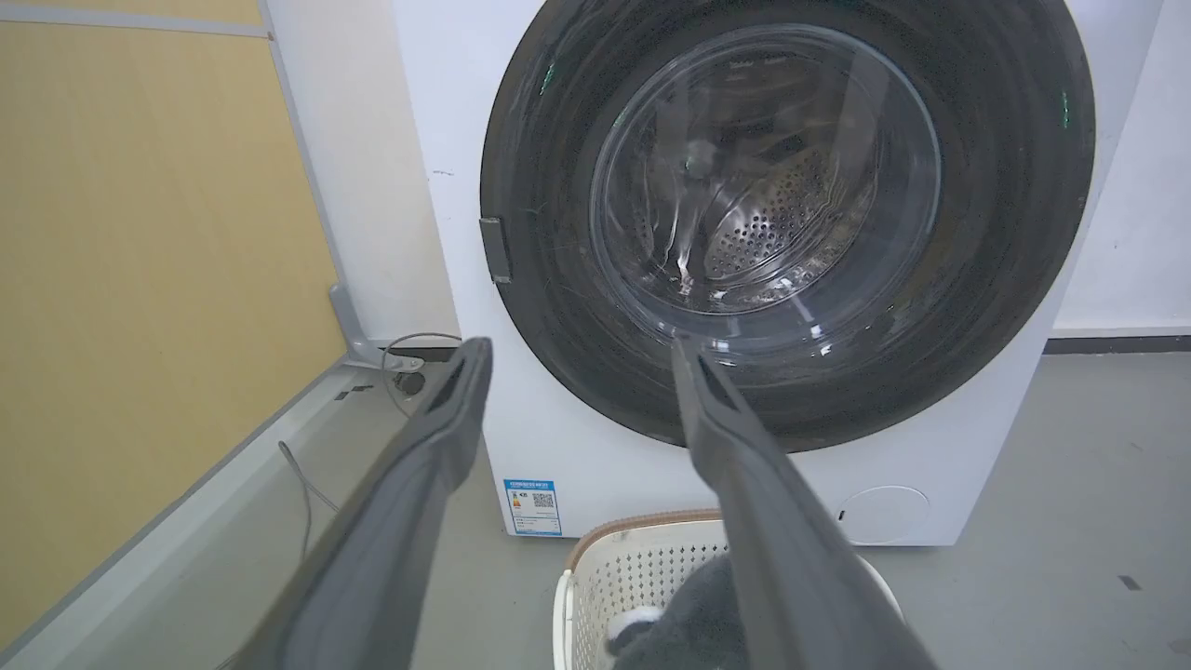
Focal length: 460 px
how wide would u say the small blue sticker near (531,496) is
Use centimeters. Roughly 7.0cm.
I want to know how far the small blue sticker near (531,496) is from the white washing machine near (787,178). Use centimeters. Roughly 50.2cm.
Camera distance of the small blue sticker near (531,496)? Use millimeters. Roughly 620mm.
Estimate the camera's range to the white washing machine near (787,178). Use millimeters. Roughly 450mm.
